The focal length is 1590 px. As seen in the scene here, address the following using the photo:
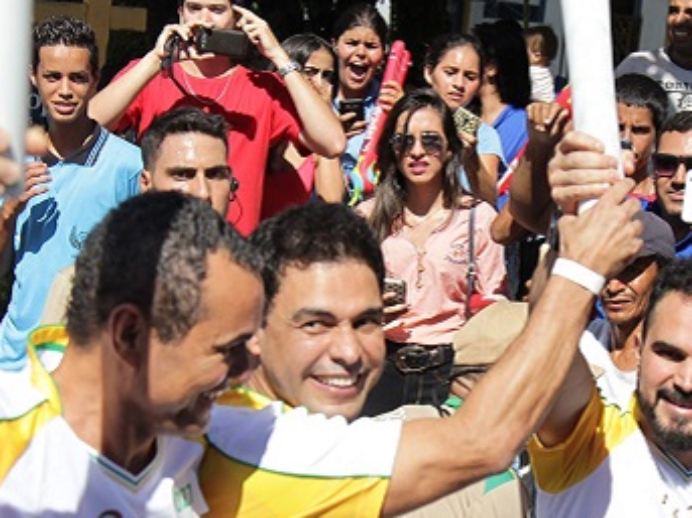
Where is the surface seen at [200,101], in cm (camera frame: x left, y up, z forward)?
(52, 56, 572)

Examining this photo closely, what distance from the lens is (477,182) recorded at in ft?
19.8

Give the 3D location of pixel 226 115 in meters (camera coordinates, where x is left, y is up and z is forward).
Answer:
(0.43, 0.51, 5.74)

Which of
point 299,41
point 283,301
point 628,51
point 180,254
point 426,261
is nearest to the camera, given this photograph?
point 180,254

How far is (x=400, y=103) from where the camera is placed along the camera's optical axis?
5863 millimetres

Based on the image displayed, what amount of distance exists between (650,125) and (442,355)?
4.74ft

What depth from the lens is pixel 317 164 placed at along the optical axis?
628cm

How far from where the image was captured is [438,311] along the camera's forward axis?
538 cm

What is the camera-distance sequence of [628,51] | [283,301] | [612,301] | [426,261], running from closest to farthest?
[283,301], [612,301], [426,261], [628,51]

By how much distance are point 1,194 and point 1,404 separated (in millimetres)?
506

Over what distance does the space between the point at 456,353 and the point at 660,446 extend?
1.61m

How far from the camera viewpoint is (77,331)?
2.55 meters

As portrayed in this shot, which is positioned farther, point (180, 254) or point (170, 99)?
point (170, 99)

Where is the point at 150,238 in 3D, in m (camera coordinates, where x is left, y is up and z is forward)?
(0.30, 0.03, 2.48)

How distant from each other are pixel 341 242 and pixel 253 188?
8.22 ft

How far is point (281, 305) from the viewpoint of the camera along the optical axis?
314 centimetres

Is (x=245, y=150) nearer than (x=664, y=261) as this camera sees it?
No

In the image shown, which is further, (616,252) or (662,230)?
(662,230)

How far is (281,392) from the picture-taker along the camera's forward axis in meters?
3.13

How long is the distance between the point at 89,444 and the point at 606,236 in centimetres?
96

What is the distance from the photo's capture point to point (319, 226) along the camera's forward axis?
3235 mm

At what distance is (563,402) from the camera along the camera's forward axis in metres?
2.99

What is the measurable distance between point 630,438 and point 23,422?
52.1 inches
